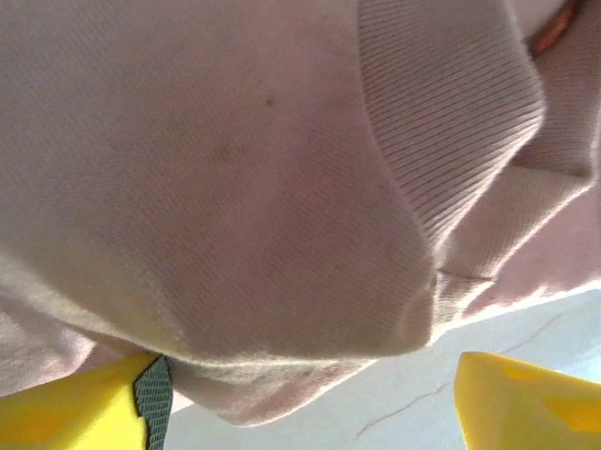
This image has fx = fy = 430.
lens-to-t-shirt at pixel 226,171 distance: 4.0 inches
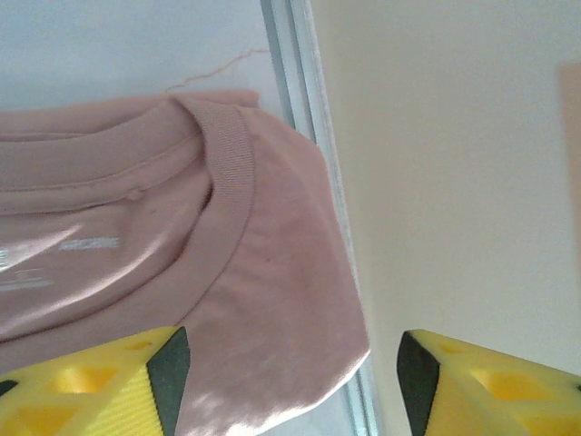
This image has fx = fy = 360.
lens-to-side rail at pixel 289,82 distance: 8.8 inches
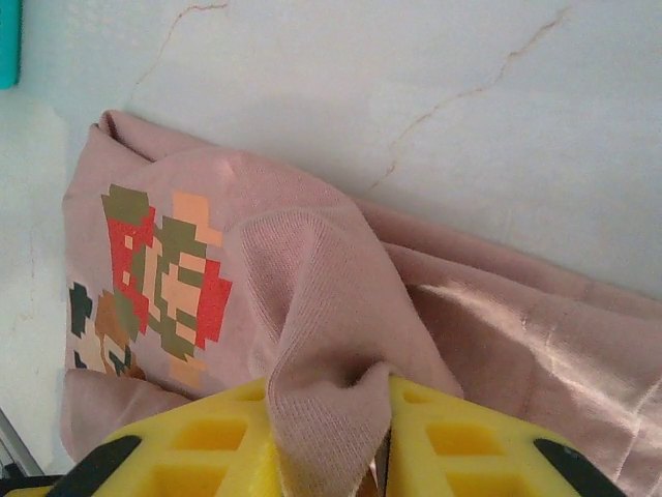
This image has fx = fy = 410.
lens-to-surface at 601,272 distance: 4.4 inches
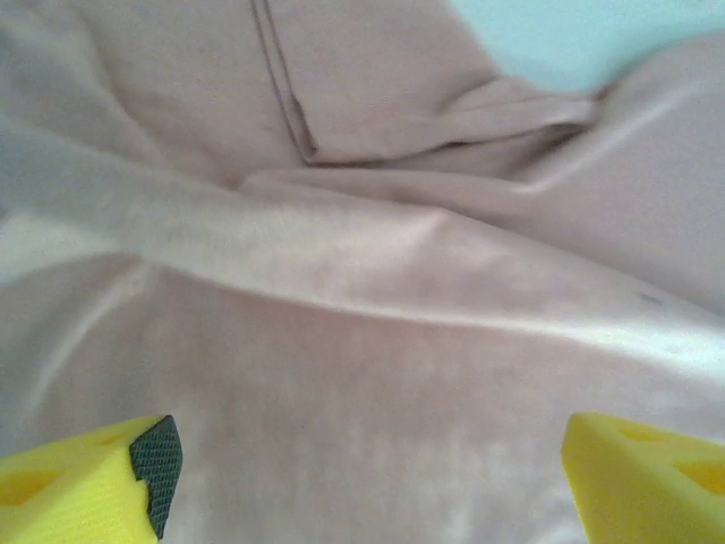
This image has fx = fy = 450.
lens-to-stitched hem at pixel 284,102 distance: 6.0 inches
